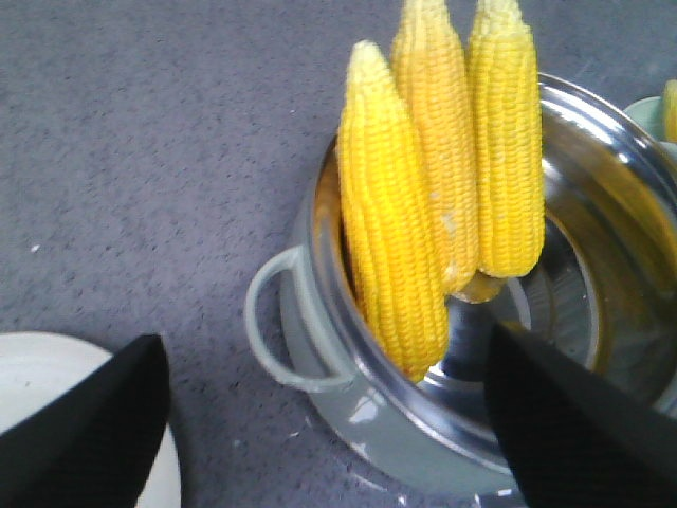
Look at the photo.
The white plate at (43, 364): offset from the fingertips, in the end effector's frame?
left by 17.1 cm / down by 12.4 cm / forward by 17.5 cm
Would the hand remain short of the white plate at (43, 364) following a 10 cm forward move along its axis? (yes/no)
yes
